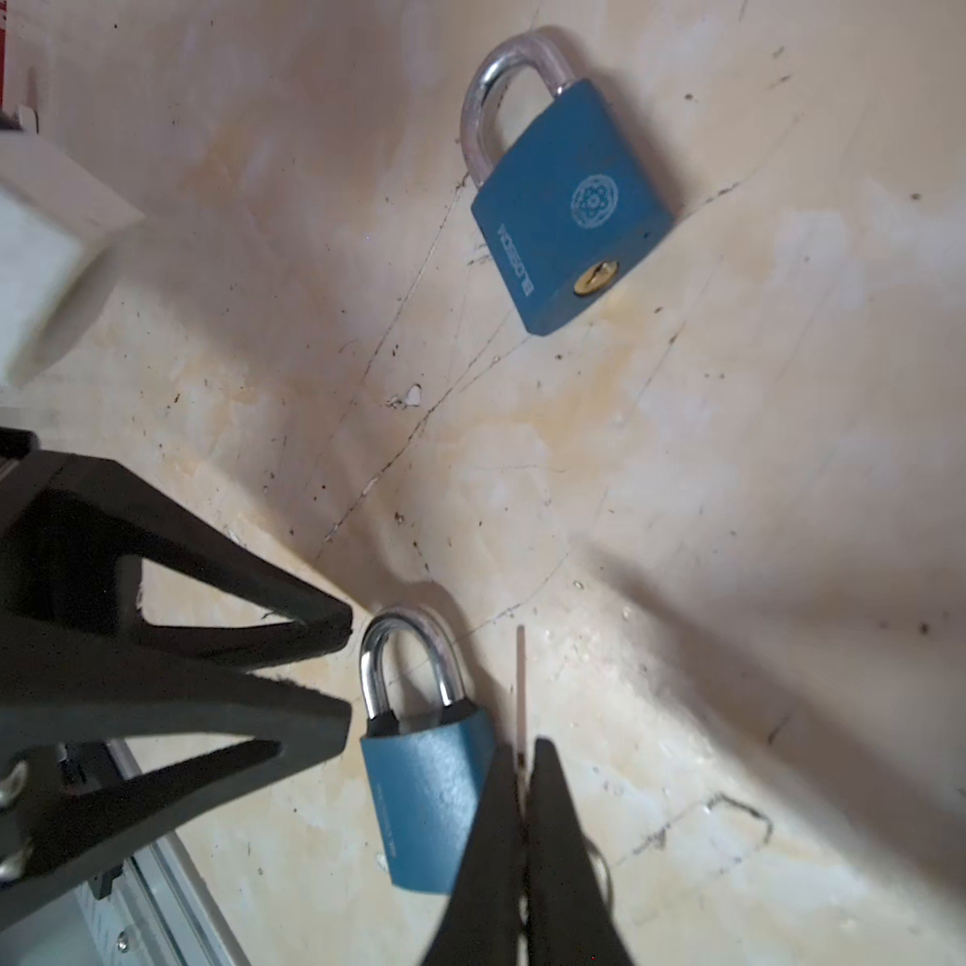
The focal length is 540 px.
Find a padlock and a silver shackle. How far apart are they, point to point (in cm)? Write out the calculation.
Padlock: at (571, 216), depth ≈ 11.3 cm
Silver shackle: at (529, 48), depth ≈ 13.0 cm
Offset across the image ≈ 4.6 cm
Depth offset = 13.0 - 11.3 = 1.7 cm
Distance = sqrt(offset across the image^2 + depth offset^2) = sqrt(4.6^2 + 1.7^2) = 4.9 cm
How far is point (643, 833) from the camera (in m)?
0.124
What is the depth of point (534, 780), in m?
0.082
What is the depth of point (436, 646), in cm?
15.5
